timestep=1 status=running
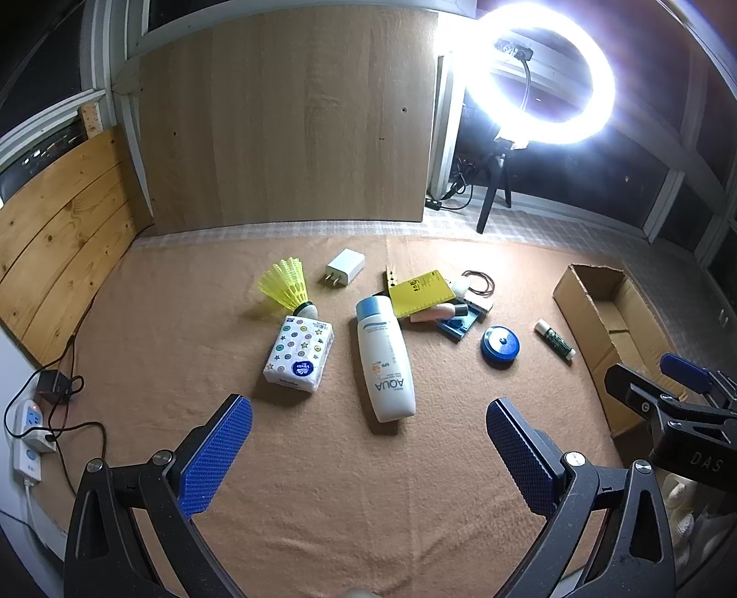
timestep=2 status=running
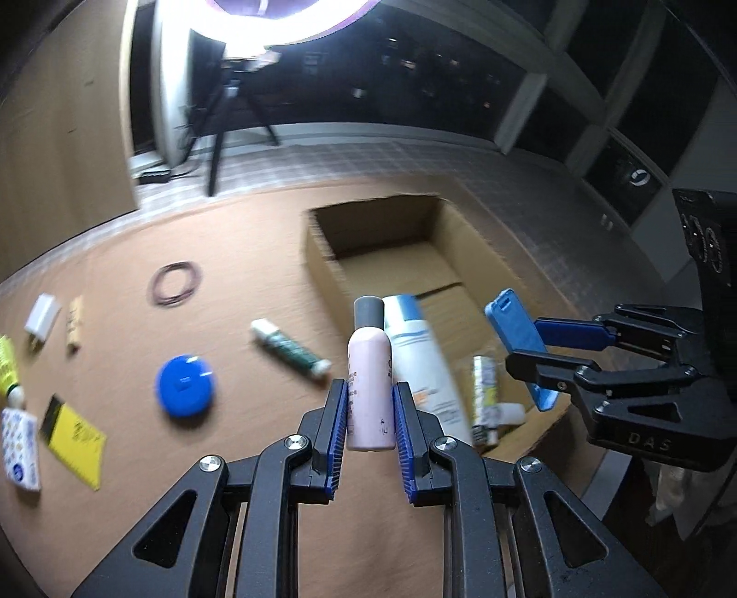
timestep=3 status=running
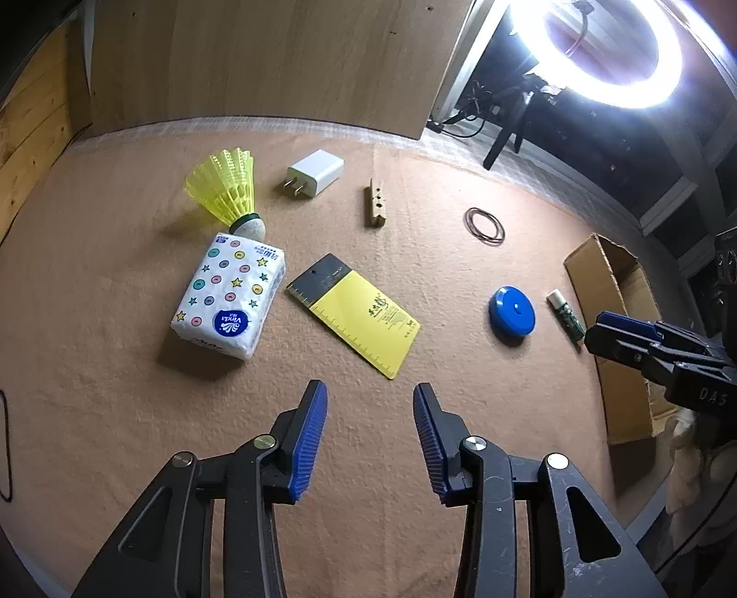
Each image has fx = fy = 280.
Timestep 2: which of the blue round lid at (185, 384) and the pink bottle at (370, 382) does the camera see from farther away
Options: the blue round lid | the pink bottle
the blue round lid
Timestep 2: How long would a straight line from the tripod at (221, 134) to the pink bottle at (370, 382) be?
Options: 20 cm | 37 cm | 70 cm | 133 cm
37 cm
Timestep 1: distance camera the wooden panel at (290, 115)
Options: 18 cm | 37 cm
37 cm
